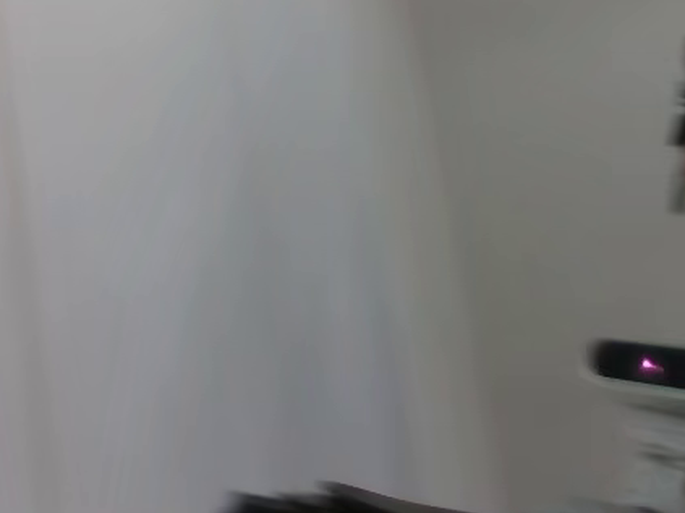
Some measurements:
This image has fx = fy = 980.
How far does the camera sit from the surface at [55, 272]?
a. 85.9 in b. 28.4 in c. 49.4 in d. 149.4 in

b

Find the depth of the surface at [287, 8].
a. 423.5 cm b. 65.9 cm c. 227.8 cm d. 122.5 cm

d

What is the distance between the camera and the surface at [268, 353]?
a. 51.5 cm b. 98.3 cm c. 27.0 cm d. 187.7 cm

b

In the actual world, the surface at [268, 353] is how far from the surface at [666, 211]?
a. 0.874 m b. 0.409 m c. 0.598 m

a

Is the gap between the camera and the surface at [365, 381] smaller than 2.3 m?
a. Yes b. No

a

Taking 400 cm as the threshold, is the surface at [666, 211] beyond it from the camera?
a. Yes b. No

b

